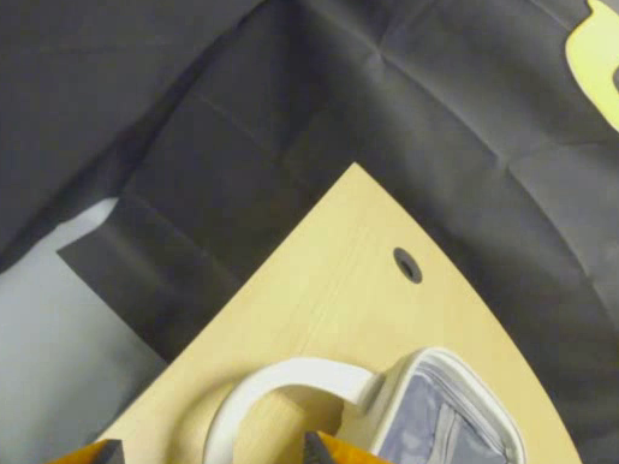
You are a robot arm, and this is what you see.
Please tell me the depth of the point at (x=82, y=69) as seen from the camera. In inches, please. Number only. 21.8
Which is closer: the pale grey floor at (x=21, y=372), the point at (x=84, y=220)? pale grey floor at (x=21, y=372)
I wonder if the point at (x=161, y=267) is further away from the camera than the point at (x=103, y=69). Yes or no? yes
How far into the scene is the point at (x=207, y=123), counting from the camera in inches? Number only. 39.1
